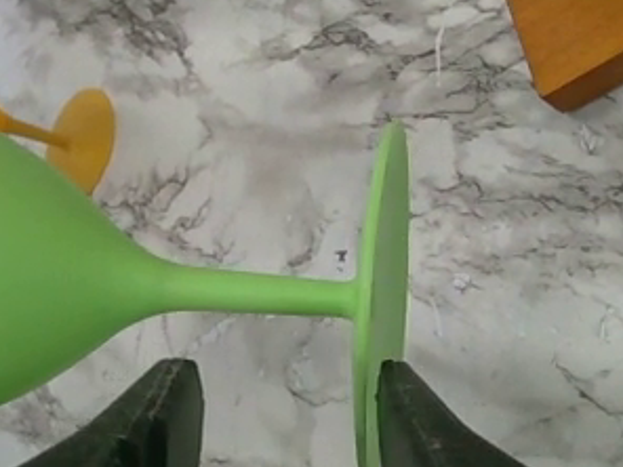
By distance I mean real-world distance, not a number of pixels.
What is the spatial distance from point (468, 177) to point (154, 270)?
0.557 ft

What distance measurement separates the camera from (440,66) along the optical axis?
0.339 meters

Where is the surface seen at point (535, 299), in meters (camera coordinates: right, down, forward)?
(0.079, 0.023, 0.289)

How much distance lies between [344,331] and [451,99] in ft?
0.342

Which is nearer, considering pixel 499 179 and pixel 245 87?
pixel 499 179

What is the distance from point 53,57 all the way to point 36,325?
430mm

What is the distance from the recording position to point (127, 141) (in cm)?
48.3

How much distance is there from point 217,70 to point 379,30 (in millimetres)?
107

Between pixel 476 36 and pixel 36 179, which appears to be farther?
pixel 476 36

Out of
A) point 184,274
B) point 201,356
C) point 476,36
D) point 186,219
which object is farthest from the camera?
point 186,219

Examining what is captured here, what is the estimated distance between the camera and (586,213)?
11.14 inches

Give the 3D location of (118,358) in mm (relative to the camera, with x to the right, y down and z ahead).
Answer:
(-105, 68, 447)

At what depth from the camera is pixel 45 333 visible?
0.174 m

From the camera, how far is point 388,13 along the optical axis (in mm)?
365

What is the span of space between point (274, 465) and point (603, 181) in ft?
0.595

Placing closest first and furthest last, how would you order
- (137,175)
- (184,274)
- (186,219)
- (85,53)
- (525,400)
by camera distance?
(184,274) → (525,400) → (186,219) → (137,175) → (85,53)

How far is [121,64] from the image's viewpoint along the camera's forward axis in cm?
50.5

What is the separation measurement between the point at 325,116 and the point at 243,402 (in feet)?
0.446

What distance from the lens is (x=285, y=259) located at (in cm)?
37.7

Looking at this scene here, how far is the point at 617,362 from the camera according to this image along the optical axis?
0.265 meters

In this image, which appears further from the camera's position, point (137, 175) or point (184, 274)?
point (137, 175)

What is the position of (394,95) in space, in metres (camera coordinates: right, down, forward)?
(0.035, -0.058, 0.352)

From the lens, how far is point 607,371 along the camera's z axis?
0.875ft
